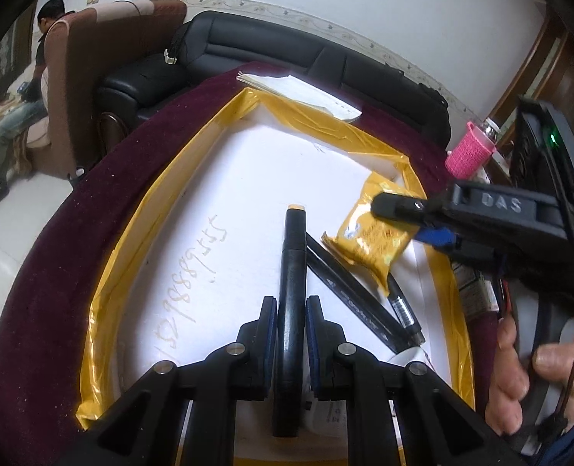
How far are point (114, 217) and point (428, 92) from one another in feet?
5.717

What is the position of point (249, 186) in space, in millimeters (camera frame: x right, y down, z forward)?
(-31, -38, 188)

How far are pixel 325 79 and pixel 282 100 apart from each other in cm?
112.5

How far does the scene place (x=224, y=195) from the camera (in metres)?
0.173

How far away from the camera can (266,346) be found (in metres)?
0.080

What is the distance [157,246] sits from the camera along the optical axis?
127mm

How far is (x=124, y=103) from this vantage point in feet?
2.368

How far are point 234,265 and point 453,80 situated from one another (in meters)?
1.926

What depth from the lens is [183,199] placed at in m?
0.154

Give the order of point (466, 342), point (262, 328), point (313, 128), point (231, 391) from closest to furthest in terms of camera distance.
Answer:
point (231, 391) < point (262, 328) < point (466, 342) < point (313, 128)

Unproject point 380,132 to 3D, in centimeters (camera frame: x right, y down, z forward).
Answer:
(18.4, -20.2, 41.1)

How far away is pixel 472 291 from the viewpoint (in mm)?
189

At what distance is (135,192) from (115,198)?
0.055 ft

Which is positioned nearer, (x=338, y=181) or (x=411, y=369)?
(x=411, y=369)

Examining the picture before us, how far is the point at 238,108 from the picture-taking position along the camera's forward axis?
21.6 centimetres

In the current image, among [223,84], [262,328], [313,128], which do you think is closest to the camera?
[262,328]

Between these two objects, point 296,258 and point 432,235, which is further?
point 432,235

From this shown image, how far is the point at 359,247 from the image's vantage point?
0.525 feet

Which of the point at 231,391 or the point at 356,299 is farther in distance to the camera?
the point at 356,299

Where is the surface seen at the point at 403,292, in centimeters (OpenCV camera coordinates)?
(9.9, 5.0, 17.8)

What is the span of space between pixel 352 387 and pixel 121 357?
108 millimetres

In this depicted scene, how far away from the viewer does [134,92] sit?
0.708 metres

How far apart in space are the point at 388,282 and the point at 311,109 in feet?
0.671
